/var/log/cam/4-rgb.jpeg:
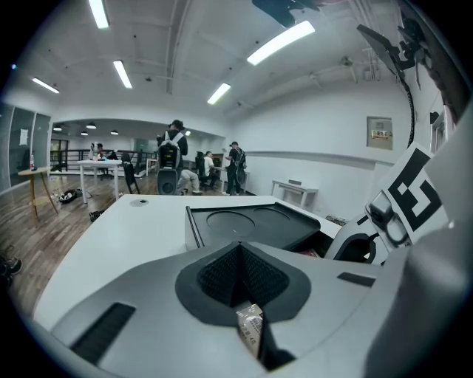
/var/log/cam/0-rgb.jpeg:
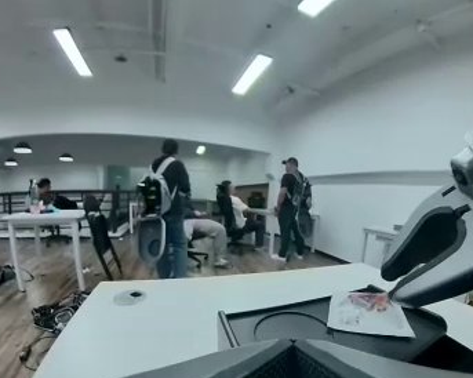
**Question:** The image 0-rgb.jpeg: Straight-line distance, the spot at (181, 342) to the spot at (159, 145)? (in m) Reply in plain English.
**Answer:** Measured in 3D, the distance from the spot at (181, 342) to the spot at (159, 145) is 4.81m.

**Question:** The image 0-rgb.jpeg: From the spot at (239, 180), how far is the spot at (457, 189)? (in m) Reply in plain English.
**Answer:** The straight-line distance between the spot at (239, 180) and the spot at (457, 189) is 5.26m.

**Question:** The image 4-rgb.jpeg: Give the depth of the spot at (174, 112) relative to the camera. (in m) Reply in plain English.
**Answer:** The camera is separated from the spot at (174, 112) by 3.26m.

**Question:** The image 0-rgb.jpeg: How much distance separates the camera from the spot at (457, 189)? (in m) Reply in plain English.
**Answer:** From the lens, the spot at (457, 189) is about 0.12m away.

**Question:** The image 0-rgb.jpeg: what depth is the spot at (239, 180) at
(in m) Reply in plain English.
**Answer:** Relative to the camera, the spot at (239, 180) sits at a depth of 5.38m.

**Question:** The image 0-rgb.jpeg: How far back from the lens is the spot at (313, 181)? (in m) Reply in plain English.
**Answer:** By my estimate, the spot at (313, 181) is 3.66m from the camera.

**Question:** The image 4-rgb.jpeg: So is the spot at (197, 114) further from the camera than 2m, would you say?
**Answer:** yes

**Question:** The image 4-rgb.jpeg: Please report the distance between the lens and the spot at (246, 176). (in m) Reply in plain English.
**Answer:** The spot at (246, 176) has a depth from the camera of 3.66m.

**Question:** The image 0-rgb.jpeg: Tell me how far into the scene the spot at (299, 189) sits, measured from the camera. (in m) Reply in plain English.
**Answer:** Relative to the camera, the spot at (299, 189) sits at a depth of 2.93m.

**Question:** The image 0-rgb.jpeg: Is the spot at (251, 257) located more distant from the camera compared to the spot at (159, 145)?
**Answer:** no

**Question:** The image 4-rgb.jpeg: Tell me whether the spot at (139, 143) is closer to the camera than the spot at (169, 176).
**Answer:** no

